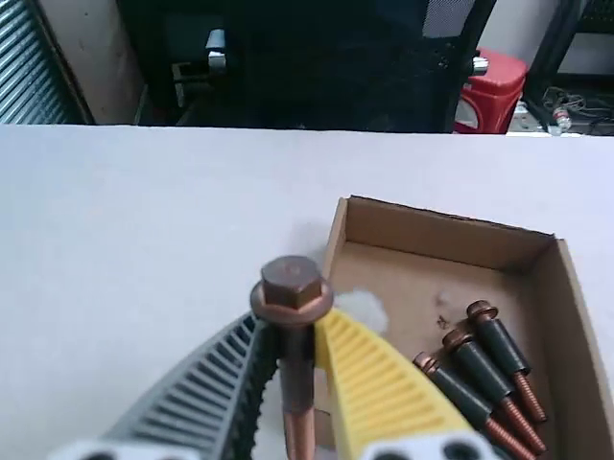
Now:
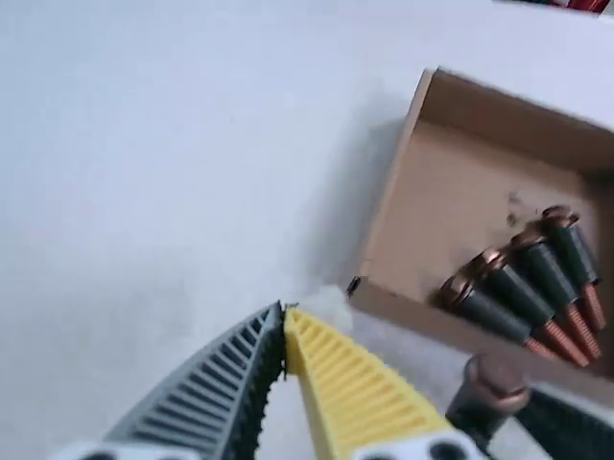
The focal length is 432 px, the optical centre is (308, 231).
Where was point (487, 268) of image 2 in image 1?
[424, 372]
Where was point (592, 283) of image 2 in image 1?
[522, 373]
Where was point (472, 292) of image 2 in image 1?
hidden
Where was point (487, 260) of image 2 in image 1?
[421, 364]
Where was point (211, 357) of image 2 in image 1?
on the gripper
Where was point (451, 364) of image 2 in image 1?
out of view
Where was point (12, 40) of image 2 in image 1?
out of view
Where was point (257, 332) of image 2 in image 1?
on the gripper
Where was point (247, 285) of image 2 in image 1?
hidden
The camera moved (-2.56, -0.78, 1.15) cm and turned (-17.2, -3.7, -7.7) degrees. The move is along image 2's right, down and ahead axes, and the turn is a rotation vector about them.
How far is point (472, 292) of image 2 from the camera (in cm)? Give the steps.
In image 1: hidden, so can't triangulate
Estimated depth ≈ 22.0 cm
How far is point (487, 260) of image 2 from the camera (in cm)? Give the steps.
In image 1: (421, 364)
Lens distortion: small
With the camera's turn undone = (421, 364) rotated by (17.2, 3.7, 7.7) degrees = (435, 247)
Parallax in x = 435 - 487 = -52 px
Pixels from centre = 435 - 308 = 127 px
Depth = (focal length · move right - pixels from centre · move ahead) / parallax = (432 · (-2.56) - 127 · 1.15) / (-52) = (-1105.92 - 146.05) / (-52) = -1251.97 / (-52) = 24.1 cm
